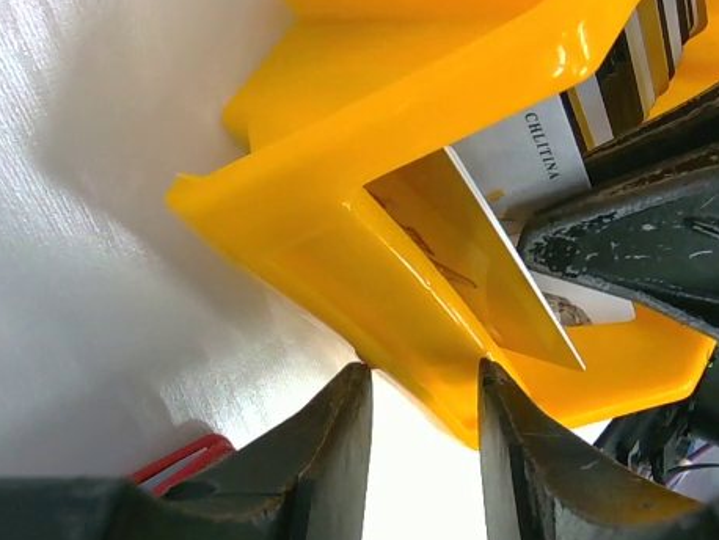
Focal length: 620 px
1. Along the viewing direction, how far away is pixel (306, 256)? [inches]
4.2
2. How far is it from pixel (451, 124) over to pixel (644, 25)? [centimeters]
12.4
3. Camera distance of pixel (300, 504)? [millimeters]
67
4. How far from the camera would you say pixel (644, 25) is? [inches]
6.8
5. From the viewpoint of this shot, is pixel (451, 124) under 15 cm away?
yes
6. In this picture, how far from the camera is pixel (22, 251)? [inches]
4.4
